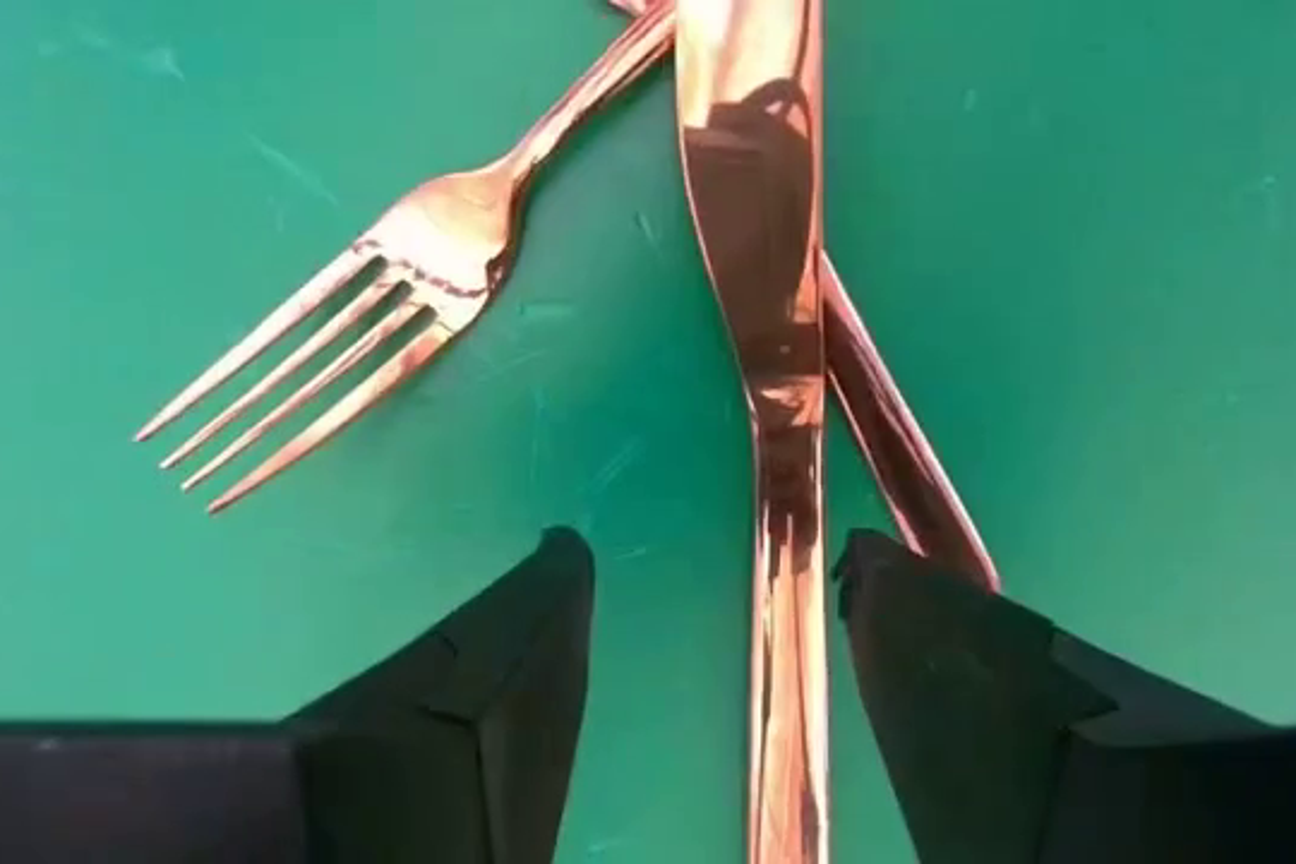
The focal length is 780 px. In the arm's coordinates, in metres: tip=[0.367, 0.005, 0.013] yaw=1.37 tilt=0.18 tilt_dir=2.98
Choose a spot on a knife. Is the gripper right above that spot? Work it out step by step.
Knife: pixel (750, 39)
Where the gripper would land: (716, 544)
Offset right in the picture ≈ 0.004 m
Offset up in the picture ≈ 0.072 m
Picture right, in the arm's axes = (cos(yaw), sin(yaw)) = (cos(1.37), sin(1.37)) = (0.199, 0.980)
Picture up, in the arm's axes = (-sin(yaw), cos(yaw)) = (-0.980, 0.199)
Move = offset right · picture right + offset up · picture up = 0.004 · (0.199, 0.980) + 0.072 · (-0.980, 0.199) = (-0.070, 0.018) m
Target = tip + move = (0.367, 0.005) + (-0.070, 0.018) = (0.297, 0.023) m
Distance to move = √((-0.070)² + 0.018²) = 0.072 m
Lined up (within 0.02 m)? 0.072 ≥ 0.02, so no
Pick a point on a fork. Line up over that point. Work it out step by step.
Fork: pixel (440, 238)
Where the gripper would land: (716, 544)
Offset right in the picture ≈ -0.041 m
Offset up in the picture ≈ 0.047 m
Picture right, in the arm's axes = (cos(yaw), sin(yaw)) = (cos(1.37), sin(1.37)) = (0.199, 0.980)
Picture up, in the arm's axes = (-sin(yaw), cos(yaw)) = (-0.980, 0.199)
Move = offset right · picture right + offset up · picture up = -0.041 · (0.199, 0.980) + 0.047 · (-0.980, 0.199) = (-0.054, -0.031) m
Target = tip + move = (0.367, 0.005) + (-0.054, -0.031) = (0.313, -0.026) m
Distance to move = √((-0.054)² + (-0.031)²) = 0.062 m
Lined up already (within 0.02 m)? 0.062 ≥ 0.02, so no
